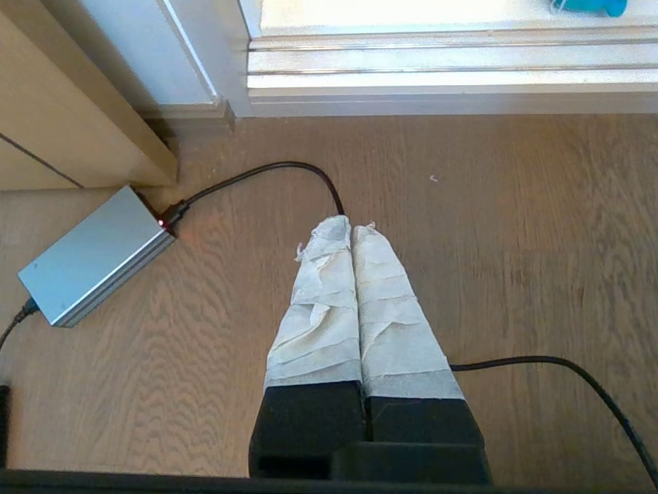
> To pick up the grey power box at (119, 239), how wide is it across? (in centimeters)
Approximately 11.3 centimeters.
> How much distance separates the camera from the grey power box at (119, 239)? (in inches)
It's roughly 26.7 inches from the lens.
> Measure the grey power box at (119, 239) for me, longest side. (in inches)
Around 8.5 inches, longest side.
